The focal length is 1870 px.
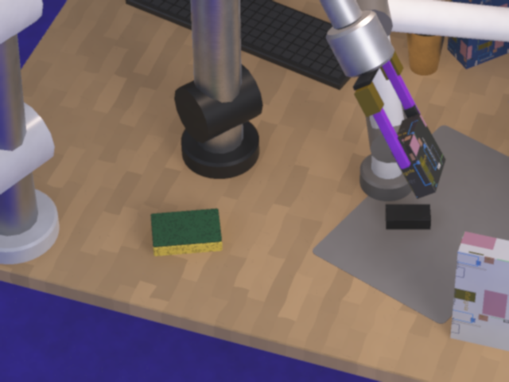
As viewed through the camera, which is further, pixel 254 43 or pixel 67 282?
pixel 254 43

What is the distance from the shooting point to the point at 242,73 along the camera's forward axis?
114.20 inches

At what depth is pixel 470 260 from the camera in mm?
2596

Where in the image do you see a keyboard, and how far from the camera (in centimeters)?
(270, 36), 317.9 centimeters

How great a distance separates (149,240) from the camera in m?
2.87

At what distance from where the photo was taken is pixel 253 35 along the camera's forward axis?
3181mm

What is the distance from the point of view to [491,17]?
9.100 ft

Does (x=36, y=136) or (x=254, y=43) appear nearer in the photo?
(x=36, y=136)

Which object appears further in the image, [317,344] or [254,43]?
[254,43]

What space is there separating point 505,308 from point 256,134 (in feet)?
1.81

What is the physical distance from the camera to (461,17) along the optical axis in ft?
9.01

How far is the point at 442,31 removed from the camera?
108.01 inches

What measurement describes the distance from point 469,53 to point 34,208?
0.79 meters

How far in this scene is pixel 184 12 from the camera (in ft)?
10.59

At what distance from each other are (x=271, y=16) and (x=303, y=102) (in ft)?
0.68

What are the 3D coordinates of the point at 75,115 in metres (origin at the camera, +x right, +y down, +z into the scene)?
(-0.293, -0.123, 3.073)

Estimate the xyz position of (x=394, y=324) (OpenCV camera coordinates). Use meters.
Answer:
(0.204, 0.195, 2.743)

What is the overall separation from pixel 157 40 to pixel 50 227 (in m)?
0.49
